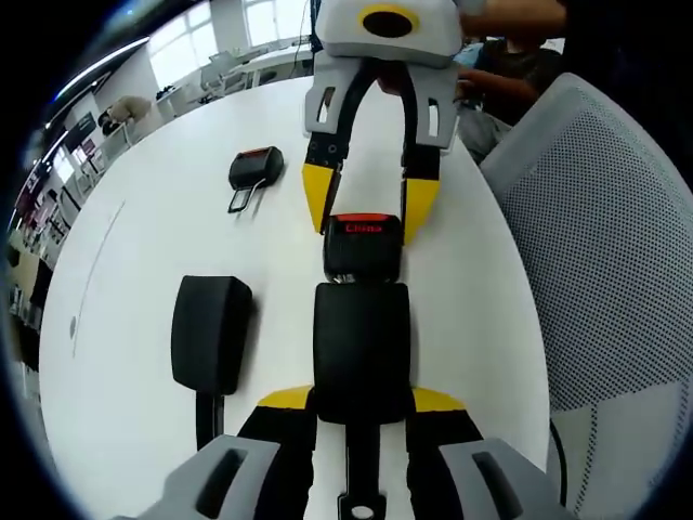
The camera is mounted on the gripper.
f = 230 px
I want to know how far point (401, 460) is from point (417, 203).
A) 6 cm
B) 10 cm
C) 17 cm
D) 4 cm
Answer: C) 17 cm
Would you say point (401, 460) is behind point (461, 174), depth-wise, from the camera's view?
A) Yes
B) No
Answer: B) No
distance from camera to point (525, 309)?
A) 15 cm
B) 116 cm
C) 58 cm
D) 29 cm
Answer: A) 15 cm
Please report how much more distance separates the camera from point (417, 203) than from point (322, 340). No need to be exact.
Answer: 3 cm
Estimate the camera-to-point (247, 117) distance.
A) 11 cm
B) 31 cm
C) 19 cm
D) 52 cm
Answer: B) 31 cm
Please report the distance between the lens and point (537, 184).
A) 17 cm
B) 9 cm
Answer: A) 17 cm
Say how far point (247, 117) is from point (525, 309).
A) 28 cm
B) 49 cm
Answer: B) 49 cm
